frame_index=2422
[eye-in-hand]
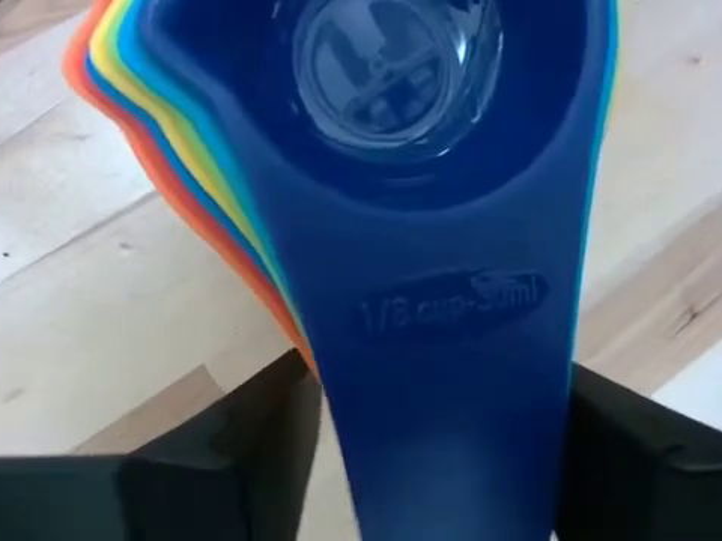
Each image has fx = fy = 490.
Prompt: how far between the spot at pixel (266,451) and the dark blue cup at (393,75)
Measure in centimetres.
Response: Approximately 5.5 cm.

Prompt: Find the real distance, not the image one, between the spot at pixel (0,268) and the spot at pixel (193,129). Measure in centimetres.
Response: Approximately 8.6 cm.

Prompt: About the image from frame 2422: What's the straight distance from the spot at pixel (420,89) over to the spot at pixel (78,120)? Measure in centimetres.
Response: Approximately 9.3 cm.

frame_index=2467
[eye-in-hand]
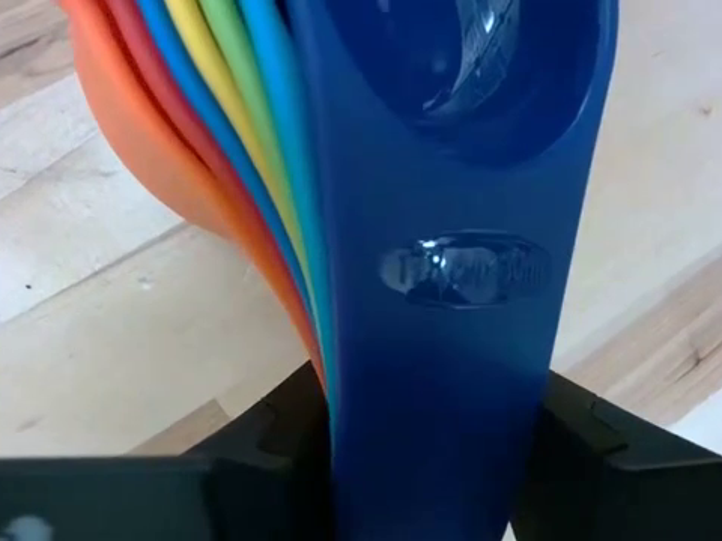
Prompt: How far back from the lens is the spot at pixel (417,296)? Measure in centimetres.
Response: Approximately 6.3 cm.

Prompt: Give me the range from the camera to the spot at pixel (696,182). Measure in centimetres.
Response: Approximately 15.5 cm.

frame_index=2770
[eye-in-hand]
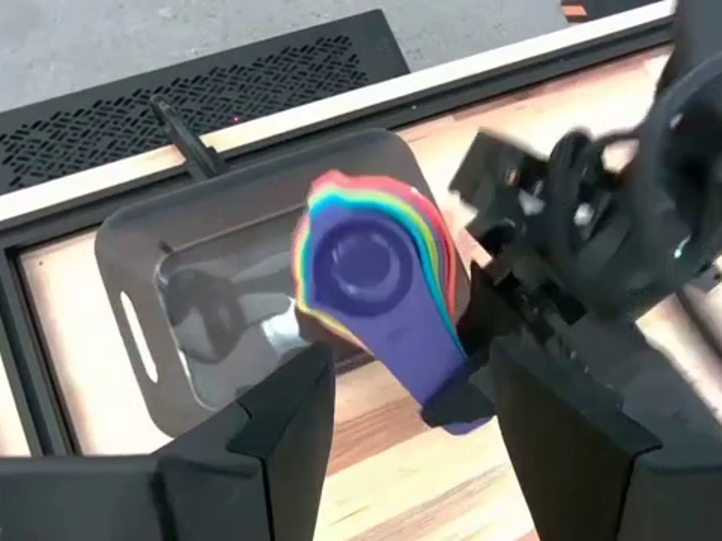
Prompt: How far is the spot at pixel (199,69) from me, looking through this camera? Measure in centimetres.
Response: Approximately 69.4 cm.

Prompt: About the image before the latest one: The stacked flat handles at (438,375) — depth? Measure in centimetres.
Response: Approximately 6.7 cm.

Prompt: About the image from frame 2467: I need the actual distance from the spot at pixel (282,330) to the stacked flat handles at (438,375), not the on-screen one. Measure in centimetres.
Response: Approximately 7.4 cm.

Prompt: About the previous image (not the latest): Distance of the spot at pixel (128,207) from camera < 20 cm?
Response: Yes.

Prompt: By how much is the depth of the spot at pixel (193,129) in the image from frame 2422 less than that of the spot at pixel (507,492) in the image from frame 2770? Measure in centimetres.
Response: 28.8 cm.

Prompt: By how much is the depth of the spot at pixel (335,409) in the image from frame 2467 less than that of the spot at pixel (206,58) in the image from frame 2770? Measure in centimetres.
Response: 62.8 cm.

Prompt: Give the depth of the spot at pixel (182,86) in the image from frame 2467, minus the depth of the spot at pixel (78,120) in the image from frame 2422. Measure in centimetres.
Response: -4.4 cm.

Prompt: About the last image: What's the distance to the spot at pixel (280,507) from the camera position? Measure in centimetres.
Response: Approximately 6.4 cm.

